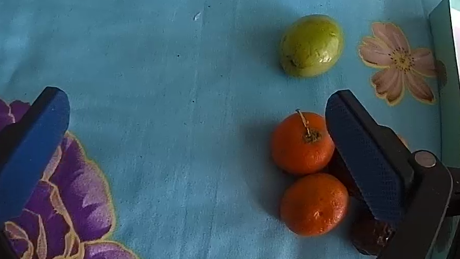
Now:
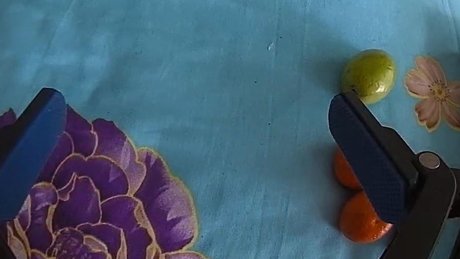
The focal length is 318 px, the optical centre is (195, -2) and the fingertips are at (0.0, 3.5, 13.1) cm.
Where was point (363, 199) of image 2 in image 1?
[308, 188]
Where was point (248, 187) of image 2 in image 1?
[169, 172]
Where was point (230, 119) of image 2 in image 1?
[149, 97]
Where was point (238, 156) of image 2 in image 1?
[157, 138]
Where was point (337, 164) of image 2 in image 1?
[274, 146]
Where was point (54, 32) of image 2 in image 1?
out of view
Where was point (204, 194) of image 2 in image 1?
[121, 179]
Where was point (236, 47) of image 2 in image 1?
[159, 19]
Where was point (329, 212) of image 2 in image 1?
[267, 201]
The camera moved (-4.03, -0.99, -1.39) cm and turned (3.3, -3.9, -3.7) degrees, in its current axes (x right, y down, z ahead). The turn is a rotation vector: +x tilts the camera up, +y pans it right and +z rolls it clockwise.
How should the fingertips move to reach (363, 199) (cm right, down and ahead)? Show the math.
Same point in image 1: (308, 188)
Lens distortion: too large to triangulate
Estimated depth ≈ 13.8 cm
Right of the camera ≈ 9.7 cm
Down from the camera ≈ 11.6 cm
From the fingertips = (right, down, depth) - fingertips = (9.7, 11.6, 13.8) - (0.0, 3.5, 13.1) = (9.7, 8.1, 0.7) cm
Between the fingers? no
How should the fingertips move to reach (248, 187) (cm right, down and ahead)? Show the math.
Same point in image 1: (169, 172)
Lens distortion: too large to triangulate
Estimated depth ≈ 15.8 cm
Right of the camera ≈ 3.1 cm
Down from the camera ≈ 10.8 cm
From the fingertips = (right, down, depth) - fingertips = (3.1, 10.8, 15.8) - (0.0, 3.5, 13.1) = (3.1, 7.3, 2.7) cm
Between the fingers? no
